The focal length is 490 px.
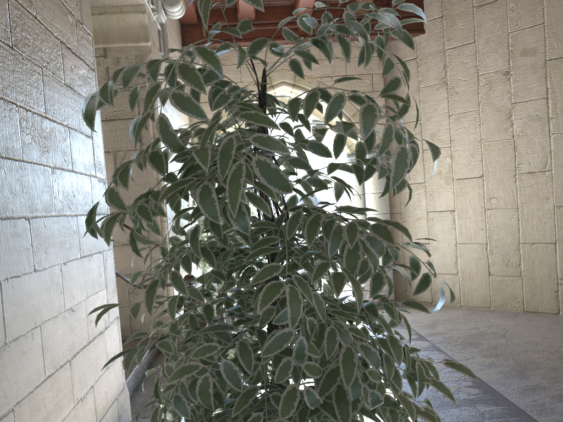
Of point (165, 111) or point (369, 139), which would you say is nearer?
point (369, 139)

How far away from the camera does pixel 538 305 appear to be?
470 cm

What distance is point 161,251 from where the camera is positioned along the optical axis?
1.20m

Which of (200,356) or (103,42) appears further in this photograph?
(103,42)

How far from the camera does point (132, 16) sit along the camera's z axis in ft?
10.0

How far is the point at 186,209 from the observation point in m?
1.07

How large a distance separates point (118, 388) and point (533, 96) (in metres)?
4.45

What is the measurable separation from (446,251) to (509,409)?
271 cm

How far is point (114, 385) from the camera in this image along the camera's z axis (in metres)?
1.79

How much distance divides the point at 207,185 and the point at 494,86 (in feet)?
15.8

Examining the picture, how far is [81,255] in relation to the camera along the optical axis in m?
1.55

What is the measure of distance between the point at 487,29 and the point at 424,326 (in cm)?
295

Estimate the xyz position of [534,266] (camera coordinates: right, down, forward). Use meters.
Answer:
(2.43, 0.31, 4.69)

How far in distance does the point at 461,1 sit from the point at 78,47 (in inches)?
174

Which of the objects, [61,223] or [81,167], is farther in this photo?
[81,167]

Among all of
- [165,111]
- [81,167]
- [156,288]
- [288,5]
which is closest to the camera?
[156,288]

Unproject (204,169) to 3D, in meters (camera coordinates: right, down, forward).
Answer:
(-0.11, -0.09, 0.68)

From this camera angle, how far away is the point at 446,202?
17.0ft

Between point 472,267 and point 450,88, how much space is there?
1.88 metres

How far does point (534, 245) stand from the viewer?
467 cm

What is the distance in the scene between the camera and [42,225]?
1277 millimetres

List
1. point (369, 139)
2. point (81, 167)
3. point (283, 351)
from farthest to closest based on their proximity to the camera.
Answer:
1. point (81, 167)
2. point (369, 139)
3. point (283, 351)

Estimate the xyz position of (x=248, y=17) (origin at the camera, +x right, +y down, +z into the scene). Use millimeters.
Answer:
(-338, -2198, 4945)
